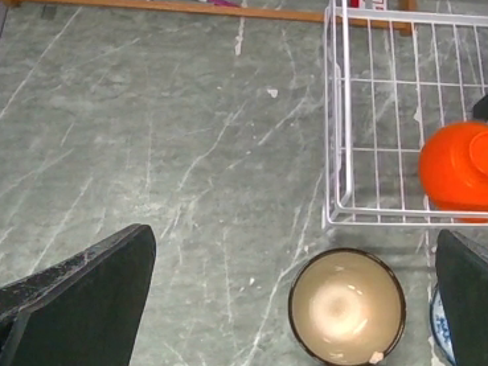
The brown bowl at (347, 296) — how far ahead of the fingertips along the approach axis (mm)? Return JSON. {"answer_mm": 168}
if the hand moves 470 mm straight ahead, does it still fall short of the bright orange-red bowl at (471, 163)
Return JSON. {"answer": false}
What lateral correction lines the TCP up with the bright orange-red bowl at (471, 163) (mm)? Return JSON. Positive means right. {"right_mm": 165}
